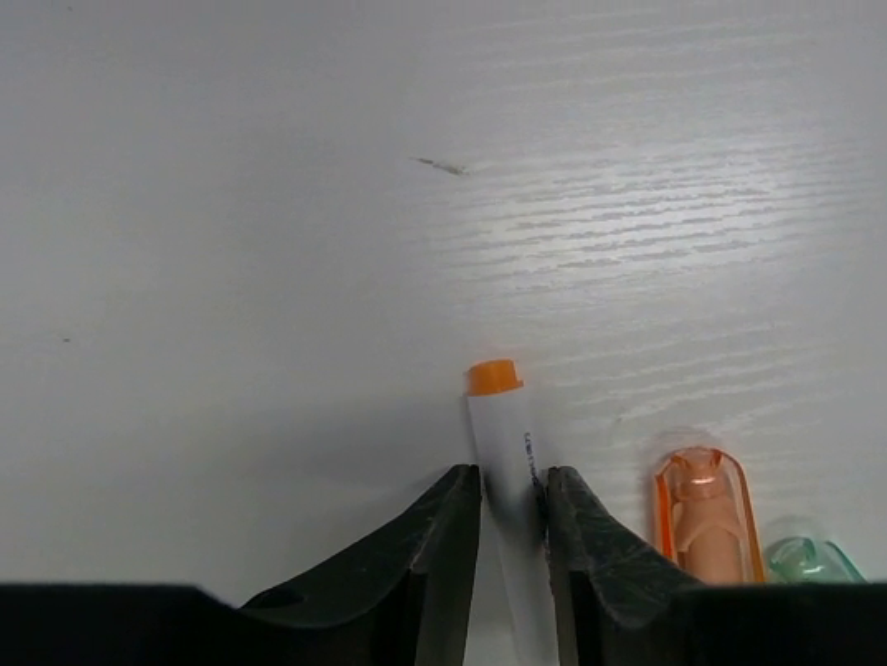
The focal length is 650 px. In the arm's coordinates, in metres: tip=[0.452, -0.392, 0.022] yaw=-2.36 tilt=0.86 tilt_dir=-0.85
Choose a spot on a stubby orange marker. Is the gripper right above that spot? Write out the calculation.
Stubby orange marker: at (704, 521)
Going straight down, the gripper lands at: (507, 476)
Error right in the picture: about 0.044 m
Error up in the picture: about -0.010 m
Picture right, in the arm's axes = (cos(yaw), sin(yaw)) = (cos(-2.36), sin(-2.36)) = (-0.710, -0.704)
Picture up, in the arm's axes = (-sin(yaw), cos(yaw)) = (0.704, -0.710)
Move = error right * picture right + error up * picture up = 0.044 * (-0.710, -0.704) + (-0.010) * (0.704, -0.710) = (-0.038, -0.024) m
Target = tip + move = (0.452, -0.392) + (-0.038, -0.024) = (0.414, -0.416) m
Distance to move = sqrt((-0.038)^2 + (-0.024)^2) = 0.045 m
Lined up (within 0.02 m)? 0.045 >= 0.02, so no
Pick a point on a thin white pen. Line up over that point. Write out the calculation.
Thin white pen: at (501, 433)
Going straight down, the gripper lands at: (507, 476)
Error right in the picture: about -0.001 m
Error up in the picture: about 0.010 m
Picture right, in the arm's axes = (cos(yaw), sin(yaw)) = (cos(-2.36), sin(-2.36)) = (-0.710, -0.704)
Picture up, in the arm's axes = (-sin(yaw), cos(yaw)) = (0.704, -0.710)
Move = error right * picture right + error up * picture up = -0.001 * (-0.710, -0.704) + 0.010 * (0.704, -0.710) = (0.008, -0.006) m
Target = tip + move = (0.452, -0.392) + (0.008, -0.006) = (0.460, -0.398) m
Distance to move = sqrt(0.008^2 + (-0.006)^2) = 0.010 m
Already lined up (within 0.02 m)? 0.010 < 0.02, so yes
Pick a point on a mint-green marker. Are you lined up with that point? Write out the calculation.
Mint-green marker: at (810, 562)
Going straight down, the gripper lands at: (507, 476)
Error right in the picture: about 0.071 m
Error up in the picture: about -0.021 m
Picture right, in the arm's axes = (cos(yaw), sin(yaw)) = (cos(-2.36), sin(-2.36)) = (-0.710, -0.704)
Picture up, in the arm's axes = (-sin(yaw), cos(yaw)) = (0.704, -0.710)
Move = error right * picture right + error up * picture up = 0.071 * (-0.710, -0.704) + (-0.021) * (0.704, -0.710) = (-0.065, -0.035) m
Target = tip + move = (0.452, -0.392) + (-0.065, -0.035) = (0.387, -0.427) m
Distance to move = sqrt((-0.065)^2 + (-0.035)^2) = 0.074 m
Lined up (within 0.02 m)? 0.074 >= 0.02, so no
